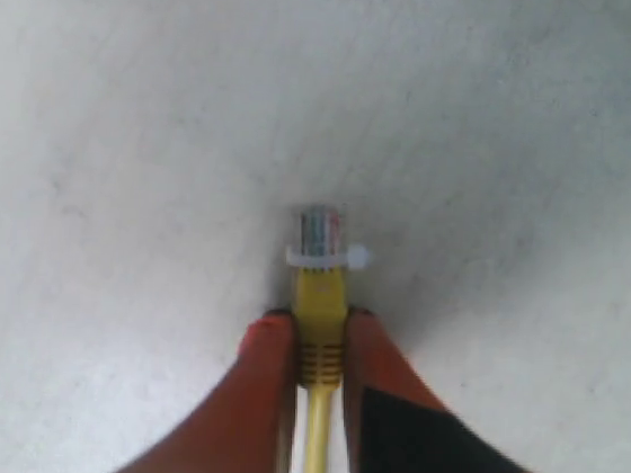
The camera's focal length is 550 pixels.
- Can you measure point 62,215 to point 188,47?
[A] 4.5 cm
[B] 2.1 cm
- [A]
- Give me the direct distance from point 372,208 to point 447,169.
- 1.8 cm
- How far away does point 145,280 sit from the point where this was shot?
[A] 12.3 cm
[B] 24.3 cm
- [A]
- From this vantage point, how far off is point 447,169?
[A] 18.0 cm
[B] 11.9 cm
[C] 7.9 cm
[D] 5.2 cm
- [B]
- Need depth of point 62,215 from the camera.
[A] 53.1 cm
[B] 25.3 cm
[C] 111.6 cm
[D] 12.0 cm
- [D]
